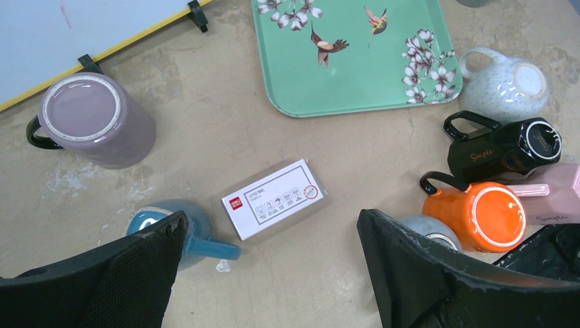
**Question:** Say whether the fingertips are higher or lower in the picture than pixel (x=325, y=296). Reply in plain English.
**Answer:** The fingertips are higher in the picture.

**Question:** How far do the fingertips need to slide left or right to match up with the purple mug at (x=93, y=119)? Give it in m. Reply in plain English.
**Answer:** Best guess: 0.191 m to the left.

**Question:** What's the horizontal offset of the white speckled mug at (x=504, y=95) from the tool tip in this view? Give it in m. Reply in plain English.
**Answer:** It's 0.287 m to the right.

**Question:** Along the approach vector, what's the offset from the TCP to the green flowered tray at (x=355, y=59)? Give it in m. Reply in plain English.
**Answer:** 0.339 m in the pointing direction.

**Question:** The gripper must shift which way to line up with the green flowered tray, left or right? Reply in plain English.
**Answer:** For the green flowered tray, it's right.

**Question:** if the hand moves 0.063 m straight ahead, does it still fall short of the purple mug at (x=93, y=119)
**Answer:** Yes.

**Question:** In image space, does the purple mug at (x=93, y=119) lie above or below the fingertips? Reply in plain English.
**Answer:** The purple mug at (x=93, y=119) appears above the fingertips in the image.

